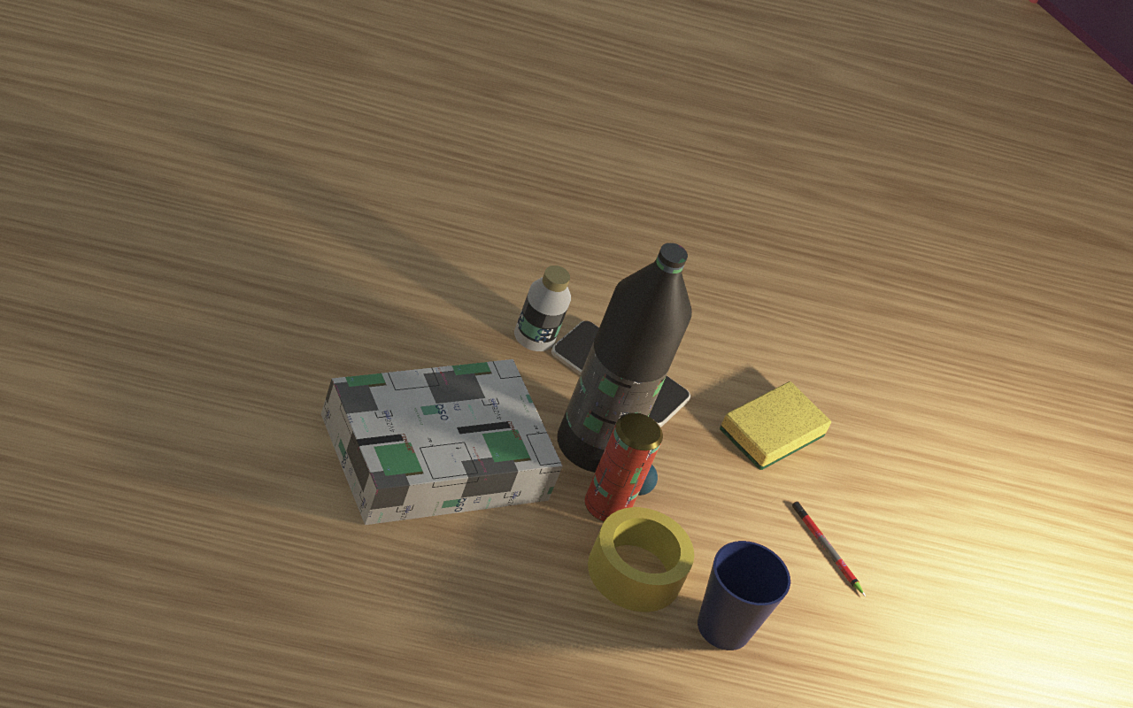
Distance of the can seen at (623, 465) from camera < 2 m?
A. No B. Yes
A
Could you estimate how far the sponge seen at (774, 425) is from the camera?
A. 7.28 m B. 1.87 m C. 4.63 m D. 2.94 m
D
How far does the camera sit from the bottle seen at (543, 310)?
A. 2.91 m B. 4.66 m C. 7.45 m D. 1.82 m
A
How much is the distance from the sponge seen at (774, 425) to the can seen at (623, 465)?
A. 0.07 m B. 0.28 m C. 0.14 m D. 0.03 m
B
